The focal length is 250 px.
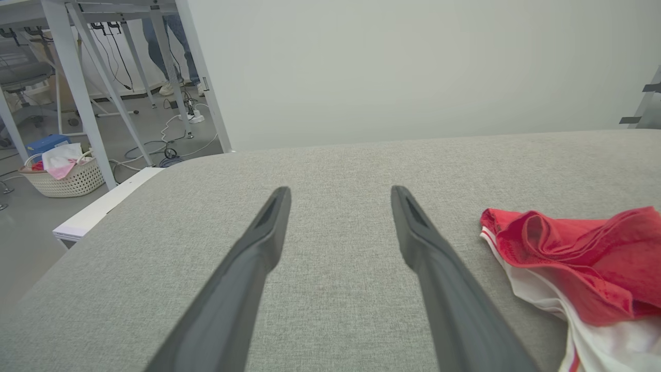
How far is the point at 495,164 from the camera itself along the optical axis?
35.7 centimetres

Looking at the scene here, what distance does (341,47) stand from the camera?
605 mm

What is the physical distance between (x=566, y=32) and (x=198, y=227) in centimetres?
86.9

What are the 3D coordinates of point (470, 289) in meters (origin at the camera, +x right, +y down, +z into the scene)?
(0.036, 0.029, 0.064)

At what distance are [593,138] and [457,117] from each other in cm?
30.5

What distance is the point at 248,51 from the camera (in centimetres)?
61.4

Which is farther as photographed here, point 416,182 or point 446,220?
point 416,182

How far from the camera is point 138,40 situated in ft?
7.353

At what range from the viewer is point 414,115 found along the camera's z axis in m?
0.696

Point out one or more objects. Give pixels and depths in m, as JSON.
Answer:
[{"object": "garment", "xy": [578, 258], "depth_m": 0.173}, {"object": "basket", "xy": [77, 183], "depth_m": 1.060}]

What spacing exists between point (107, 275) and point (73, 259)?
3.19 inches

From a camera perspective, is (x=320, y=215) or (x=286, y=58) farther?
(x=286, y=58)

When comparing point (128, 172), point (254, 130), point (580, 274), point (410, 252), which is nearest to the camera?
point (410, 252)

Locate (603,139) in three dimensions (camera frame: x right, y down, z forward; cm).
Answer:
(48.0, -6.6, 42.2)

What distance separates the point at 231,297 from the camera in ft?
0.198

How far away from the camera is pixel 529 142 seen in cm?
42.4

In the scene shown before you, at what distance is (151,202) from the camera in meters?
0.368

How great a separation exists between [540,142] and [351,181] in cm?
35.0
